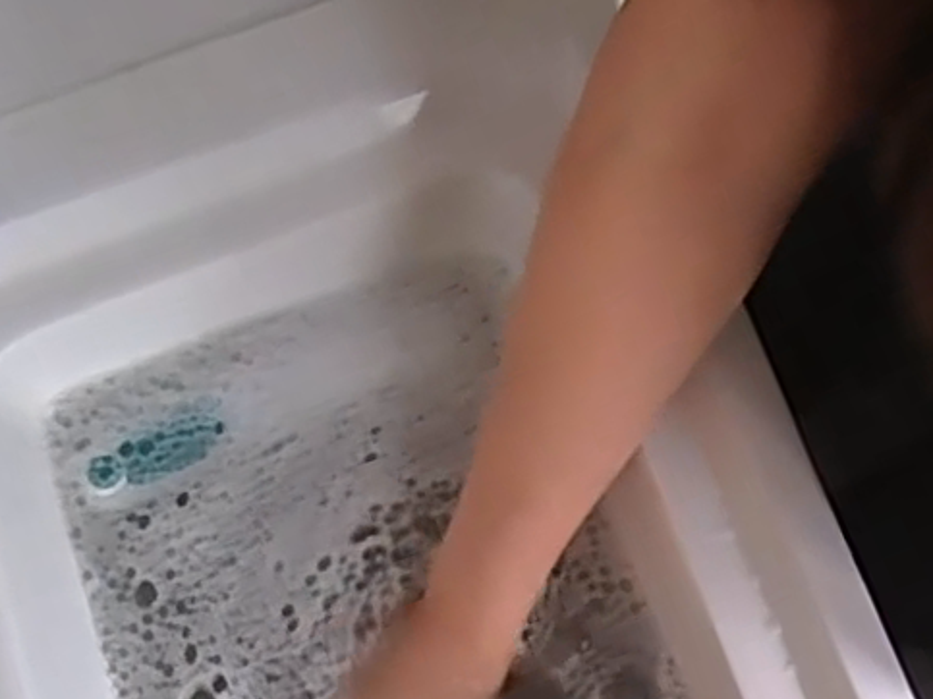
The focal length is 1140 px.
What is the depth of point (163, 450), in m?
0.539
